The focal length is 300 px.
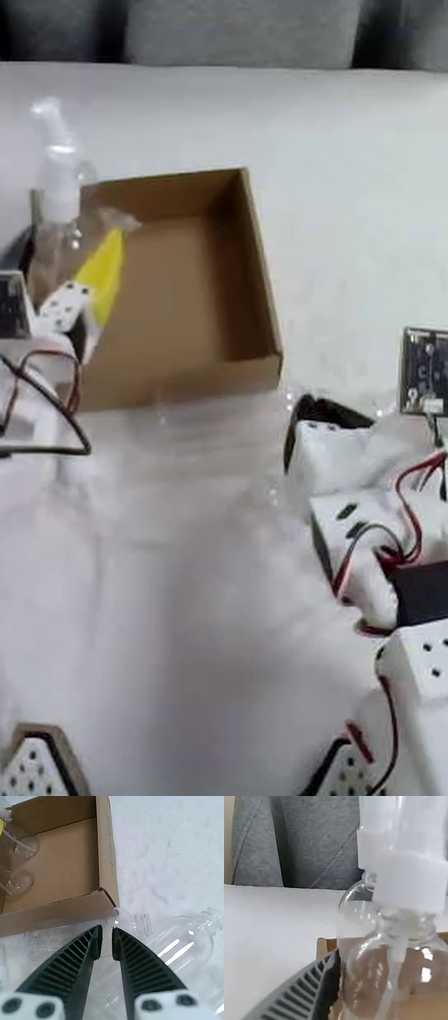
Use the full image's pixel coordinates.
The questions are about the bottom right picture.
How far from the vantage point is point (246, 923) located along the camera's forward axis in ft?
0.962

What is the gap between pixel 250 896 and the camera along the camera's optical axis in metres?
0.341

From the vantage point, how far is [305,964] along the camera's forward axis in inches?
9.63

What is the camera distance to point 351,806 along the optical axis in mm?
327

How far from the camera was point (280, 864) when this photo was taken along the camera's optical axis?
1.307 ft

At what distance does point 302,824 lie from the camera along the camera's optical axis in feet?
1.183

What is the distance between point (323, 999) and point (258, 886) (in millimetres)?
304

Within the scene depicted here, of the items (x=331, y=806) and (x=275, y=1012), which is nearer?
(x=275, y=1012)

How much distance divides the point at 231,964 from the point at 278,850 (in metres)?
0.186

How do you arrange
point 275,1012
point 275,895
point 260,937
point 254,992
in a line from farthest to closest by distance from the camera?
point 275,895
point 260,937
point 254,992
point 275,1012

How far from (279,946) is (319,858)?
0.146 meters

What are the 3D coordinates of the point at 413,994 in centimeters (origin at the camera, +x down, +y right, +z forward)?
(2.9, 2.6, 10.0)

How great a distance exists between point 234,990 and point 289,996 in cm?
13.9

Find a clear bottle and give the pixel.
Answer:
[401, 1000]

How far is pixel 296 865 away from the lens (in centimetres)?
39.6

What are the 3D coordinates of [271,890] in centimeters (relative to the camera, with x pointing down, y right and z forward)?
(-2.1, -7.4, 35.5)

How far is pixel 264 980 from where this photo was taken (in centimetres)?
22.8

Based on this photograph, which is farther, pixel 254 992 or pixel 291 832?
pixel 291 832
